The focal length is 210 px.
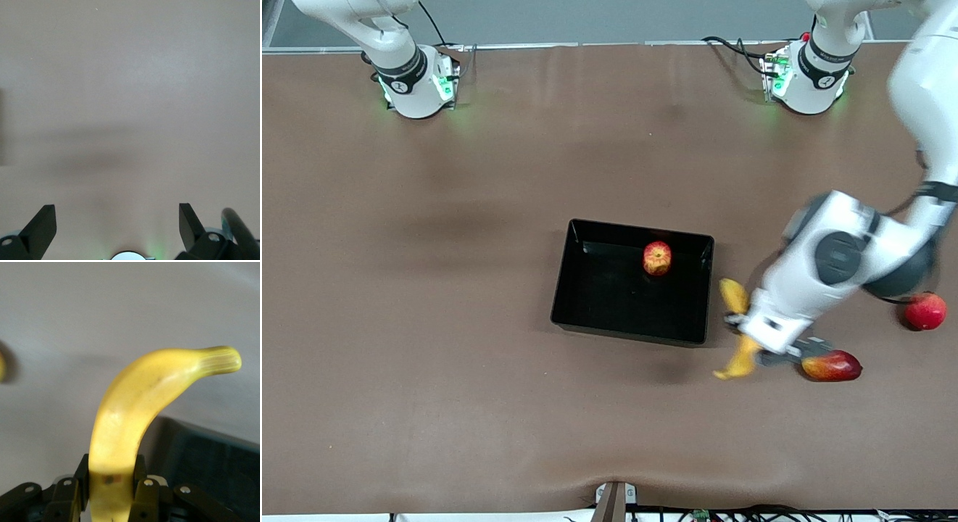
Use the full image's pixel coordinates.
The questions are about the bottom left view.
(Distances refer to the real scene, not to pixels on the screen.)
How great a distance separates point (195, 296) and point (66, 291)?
177 mm

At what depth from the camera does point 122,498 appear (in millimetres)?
126

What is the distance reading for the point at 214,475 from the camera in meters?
0.33

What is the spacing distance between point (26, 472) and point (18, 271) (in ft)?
0.92

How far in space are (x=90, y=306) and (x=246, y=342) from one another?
228 millimetres

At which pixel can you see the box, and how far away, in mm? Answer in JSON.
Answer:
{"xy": [221, 474], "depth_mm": 326}

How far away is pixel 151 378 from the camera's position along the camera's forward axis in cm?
12.1

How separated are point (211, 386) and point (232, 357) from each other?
7.52 inches

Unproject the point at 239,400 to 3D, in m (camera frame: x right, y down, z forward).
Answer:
(0.163, 0.012, 0.315)

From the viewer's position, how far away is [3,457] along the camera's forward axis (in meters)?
0.30

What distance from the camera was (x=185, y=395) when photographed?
0.31 m

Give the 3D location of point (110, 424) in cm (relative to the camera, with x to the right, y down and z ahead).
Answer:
(-1.2, 1.9, 12.2)

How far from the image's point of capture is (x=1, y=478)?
0.30 metres

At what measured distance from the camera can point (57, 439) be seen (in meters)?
0.30

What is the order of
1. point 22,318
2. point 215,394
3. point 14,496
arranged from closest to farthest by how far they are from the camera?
point 14,496 < point 22,318 < point 215,394

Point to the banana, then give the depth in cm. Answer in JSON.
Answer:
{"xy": [140, 402], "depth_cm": 12.1}

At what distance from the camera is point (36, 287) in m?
0.28

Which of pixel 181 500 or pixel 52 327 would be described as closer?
pixel 181 500

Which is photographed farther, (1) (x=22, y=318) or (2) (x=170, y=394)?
(1) (x=22, y=318)
